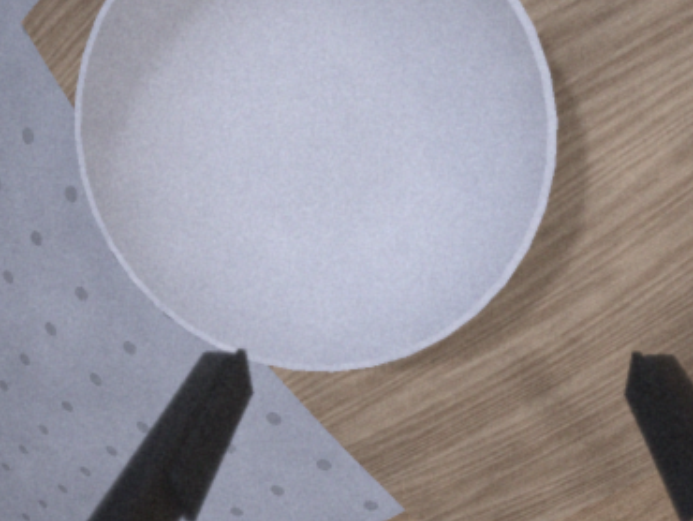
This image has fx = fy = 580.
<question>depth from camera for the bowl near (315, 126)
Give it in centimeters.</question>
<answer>23.3 cm</answer>
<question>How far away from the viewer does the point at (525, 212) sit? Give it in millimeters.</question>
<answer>193 mm</answer>
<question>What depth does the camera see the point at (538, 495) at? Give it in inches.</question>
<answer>11.6 in</answer>
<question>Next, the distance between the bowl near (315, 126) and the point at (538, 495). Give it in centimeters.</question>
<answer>22.8 cm</answer>
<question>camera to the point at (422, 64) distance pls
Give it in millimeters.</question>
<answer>215 mm</answer>
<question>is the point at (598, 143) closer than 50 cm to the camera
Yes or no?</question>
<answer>Yes</answer>
